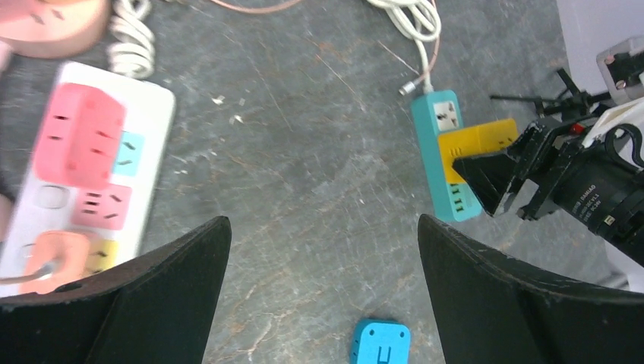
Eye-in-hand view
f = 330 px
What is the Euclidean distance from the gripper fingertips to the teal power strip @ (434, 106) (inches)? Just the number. 11.6
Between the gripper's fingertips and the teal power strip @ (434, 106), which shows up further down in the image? the gripper's fingertips
